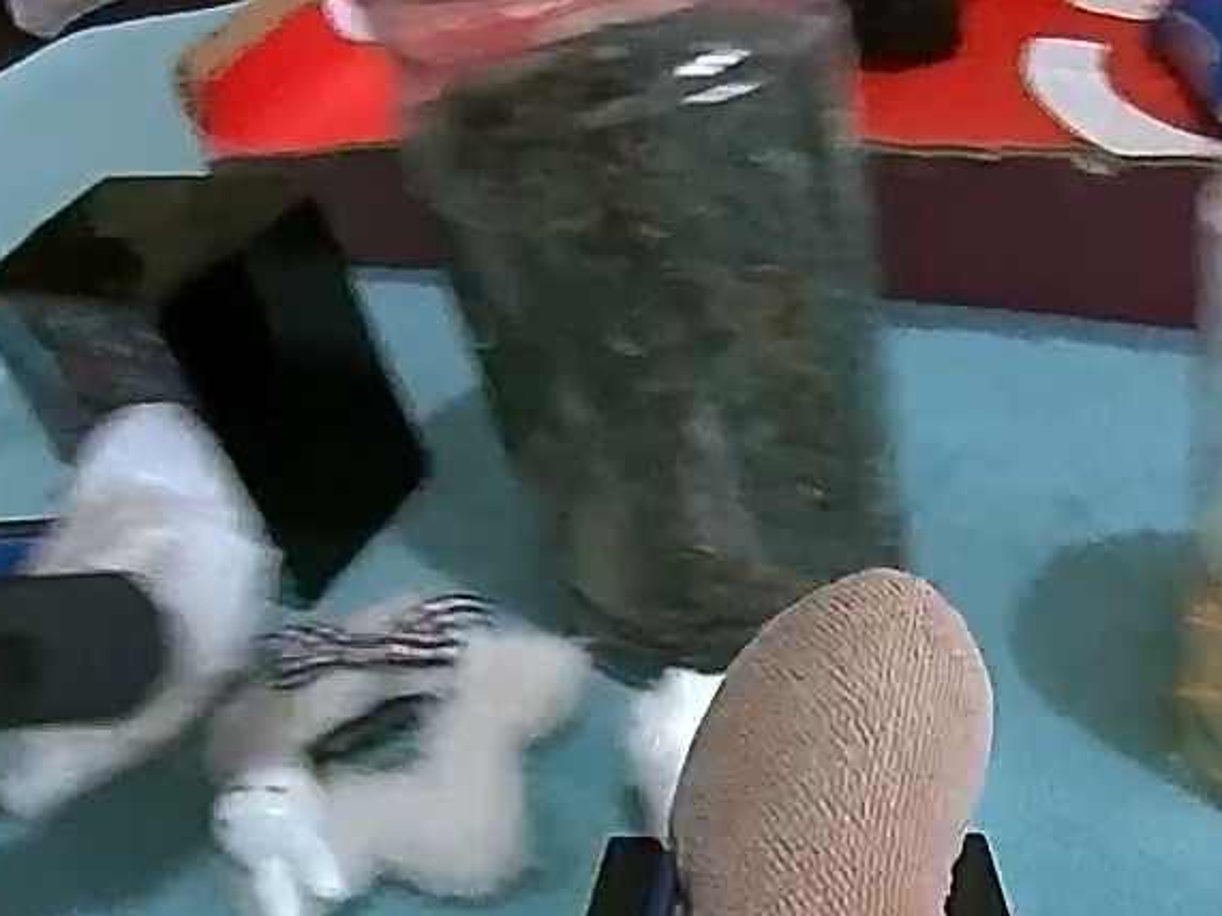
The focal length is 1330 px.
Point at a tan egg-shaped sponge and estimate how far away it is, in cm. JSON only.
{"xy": [837, 765], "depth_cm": 10.4}
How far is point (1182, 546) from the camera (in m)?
0.201
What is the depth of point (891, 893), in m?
0.098
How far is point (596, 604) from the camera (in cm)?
19.3
